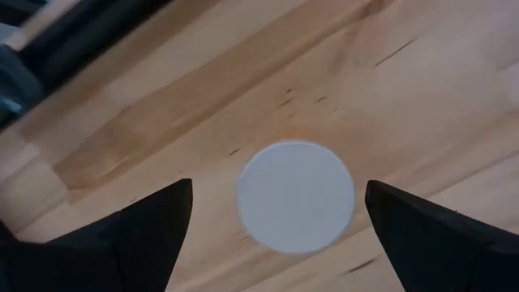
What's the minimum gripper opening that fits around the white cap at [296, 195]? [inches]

That'd be about 1.7 inches.

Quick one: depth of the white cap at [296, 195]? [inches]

It's roughly 3.9 inches from the lens.

